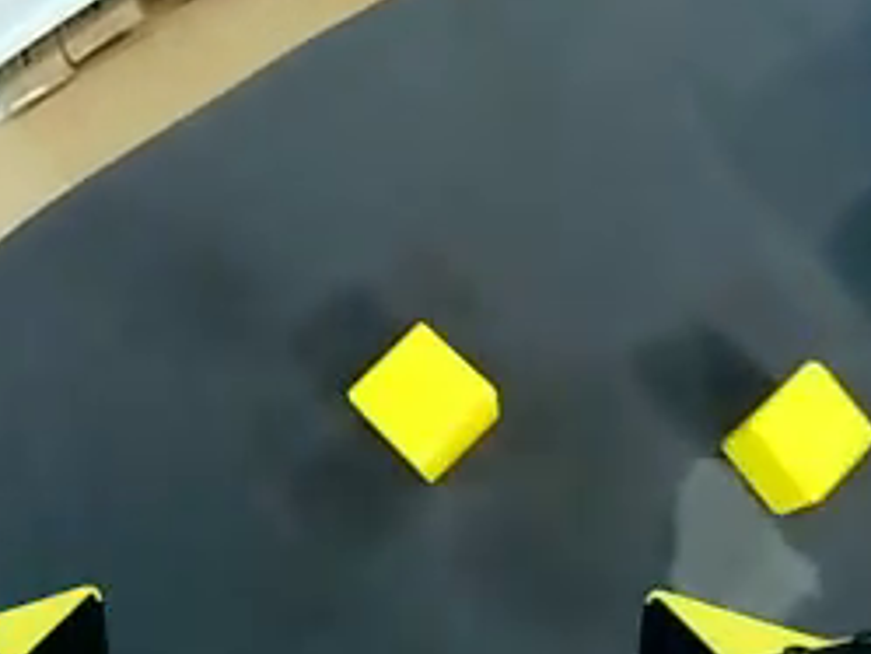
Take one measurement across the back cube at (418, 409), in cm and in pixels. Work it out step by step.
Physical span ≈ 3.2 cm
Edge pixels: (386, 442), (468, 360)
Span in the image = √((468 − 386)² + (442 − 360)²) = 116 px
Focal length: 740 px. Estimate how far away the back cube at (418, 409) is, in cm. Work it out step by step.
Depth = focal length × physical span ÷ span in the image = 740 × 3.2 ÷ 116 = 20.4 cm
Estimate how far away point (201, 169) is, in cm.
27.9
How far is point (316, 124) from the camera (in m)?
0.277
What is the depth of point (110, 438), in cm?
24.4
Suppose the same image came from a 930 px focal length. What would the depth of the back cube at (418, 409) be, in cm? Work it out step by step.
Depth = focal length × physical span ÷ span in the image = 930 × 3.2 ÷ 116 = 25.7 cm
